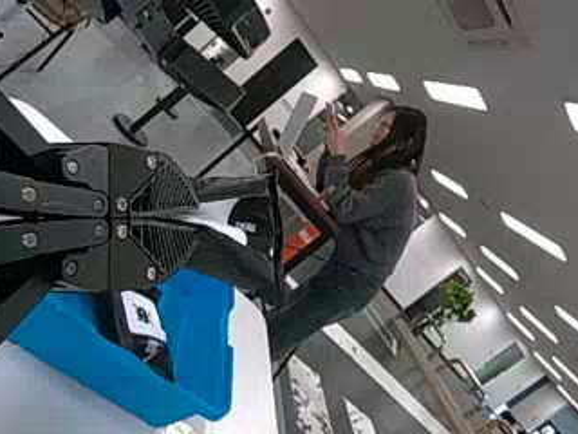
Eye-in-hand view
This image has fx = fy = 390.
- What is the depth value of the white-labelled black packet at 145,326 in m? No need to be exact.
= 0.5
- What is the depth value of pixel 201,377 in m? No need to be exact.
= 0.5
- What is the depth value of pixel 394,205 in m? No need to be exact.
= 1.5
